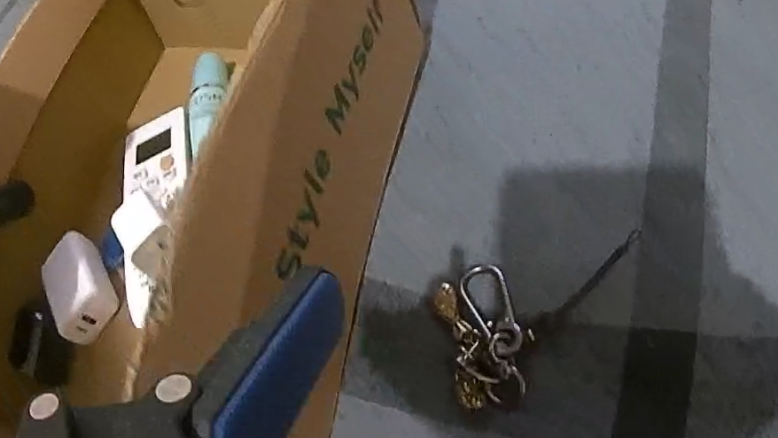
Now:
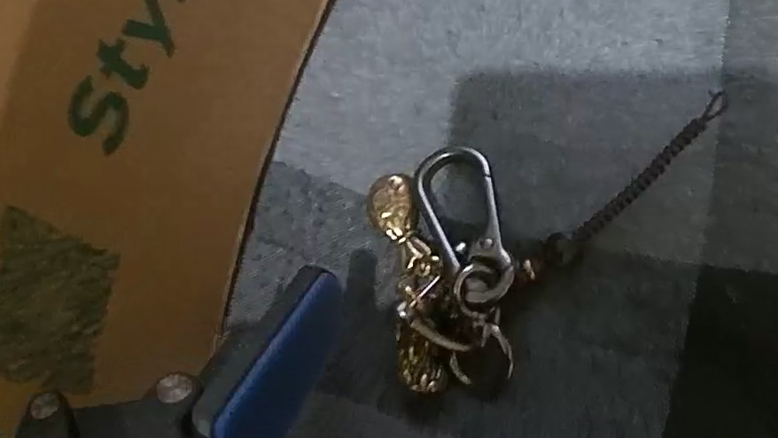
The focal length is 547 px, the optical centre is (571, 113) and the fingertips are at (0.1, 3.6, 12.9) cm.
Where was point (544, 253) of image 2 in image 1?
[539, 324]
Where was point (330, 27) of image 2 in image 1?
[391, 187]
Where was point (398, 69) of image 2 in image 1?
[439, 215]
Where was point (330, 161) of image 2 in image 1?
[401, 275]
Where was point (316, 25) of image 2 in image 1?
[382, 187]
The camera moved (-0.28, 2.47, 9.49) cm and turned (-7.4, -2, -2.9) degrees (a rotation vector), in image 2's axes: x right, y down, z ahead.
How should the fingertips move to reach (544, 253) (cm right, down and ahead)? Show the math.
Same point in image 1: (539, 324)
Lens distortion: small
With the camera's turn undone = (539, 324) rotated by (7.4, 2, 2.9) degrees = (551, 245)
Shift in y = 245 − 253 = -8 px, too small to triangulate
Depth ≈ 12.6 cm
Right of the camera = (x − centre x) × depth / focal length = (544 − 571) × 12.6 / 547 = -0.6 cm
Down from the camera = (y − centre y) × depth / focal length = (253 − 113) × 12.6 / 547 = 3.2 cm
From the fingertips = (right, down, depth) − fingertips = (-0.6, 3.2, 12.6) − (0.1, 3.6, 12.9) = (-0.7, -0.4, -0.3) cm
Between the fingers? yes
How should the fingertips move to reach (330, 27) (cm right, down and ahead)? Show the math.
Same point in image 1: (391, 187)
Lens distortion: large, but it has little effect on this depth
With the camera's turn undone = (391, 187) rotated by (7.4, 2, 2.9) degrees = (412, 107)
Shift in x = 412 − 330 = 82 px
Pixels from centre = 412 − 571 = -159 px
Depth = (focal length × move right − pixels from centre × move ahead) / shift = (547 × (-0.28) − (-159) × 9.49) / 82 = (-153.16 − (-1508.91)) / 82 = 1355.75 / 82 = 16.5 cm
Right of the camera ≈ -7.9 cm
Down from the camera ≈ -2.9 cm
From the fingertips = (right, down, depth) − fingertips = (-7.9, -2.9, 16.5) − (0.1, 3.6, 12.9) = (-8.0, -6.5, 3.6) cm
Between the fingers? no
